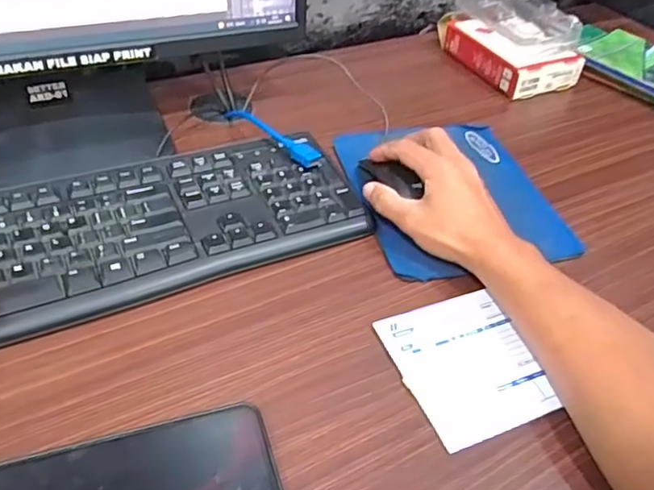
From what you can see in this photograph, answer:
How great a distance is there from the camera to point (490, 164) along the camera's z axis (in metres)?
0.594

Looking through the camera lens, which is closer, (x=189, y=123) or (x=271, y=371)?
(x=271, y=371)

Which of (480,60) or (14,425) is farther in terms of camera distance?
(480,60)

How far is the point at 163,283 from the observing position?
42.7cm

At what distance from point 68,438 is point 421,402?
0.215 meters

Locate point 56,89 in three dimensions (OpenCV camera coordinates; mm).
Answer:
(-259, -149, 571)

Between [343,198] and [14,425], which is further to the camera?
[343,198]

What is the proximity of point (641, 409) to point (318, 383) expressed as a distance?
193 mm

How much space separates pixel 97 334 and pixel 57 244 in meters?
0.084

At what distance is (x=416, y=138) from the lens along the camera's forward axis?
51.9 centimetres

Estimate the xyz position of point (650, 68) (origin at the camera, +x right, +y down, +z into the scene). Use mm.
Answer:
(419, -229, 751)

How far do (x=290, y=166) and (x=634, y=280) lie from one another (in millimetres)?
310

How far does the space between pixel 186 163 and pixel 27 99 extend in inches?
7.20

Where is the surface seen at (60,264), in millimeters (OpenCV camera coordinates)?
(-191, 14, 423)

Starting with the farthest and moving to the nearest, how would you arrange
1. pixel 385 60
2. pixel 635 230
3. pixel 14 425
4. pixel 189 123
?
pixel 385 60, pixel 189 123, pixel 635 230, pixel 14 425

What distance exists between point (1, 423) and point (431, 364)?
272 mm

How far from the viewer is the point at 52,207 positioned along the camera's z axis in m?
0.468

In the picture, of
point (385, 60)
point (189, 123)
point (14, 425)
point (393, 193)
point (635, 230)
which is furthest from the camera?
point (385, 60)

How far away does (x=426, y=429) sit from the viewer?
1.204 ft

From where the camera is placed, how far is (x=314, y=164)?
1.741ft

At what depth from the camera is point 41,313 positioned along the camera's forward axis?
400 millimetres

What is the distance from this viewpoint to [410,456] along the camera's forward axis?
35.4 cm

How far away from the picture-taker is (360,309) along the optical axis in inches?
17.09
